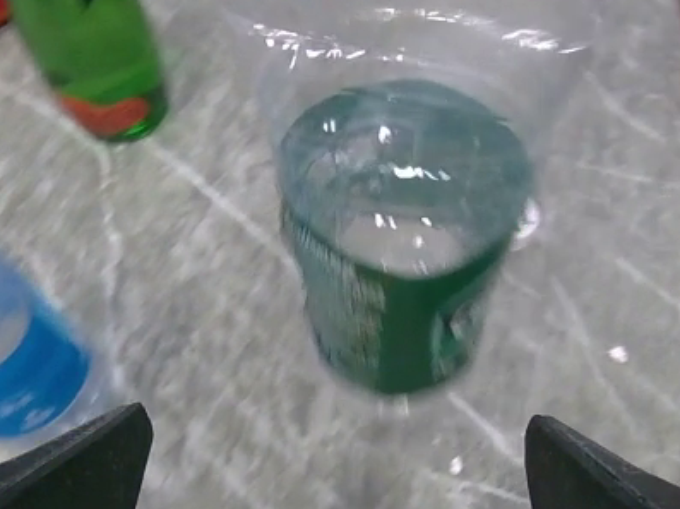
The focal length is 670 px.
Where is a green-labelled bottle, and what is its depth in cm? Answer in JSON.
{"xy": [76, 9], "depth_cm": 32.3}
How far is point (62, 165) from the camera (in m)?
0.402
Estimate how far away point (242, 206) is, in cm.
38.9
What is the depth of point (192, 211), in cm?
38.8
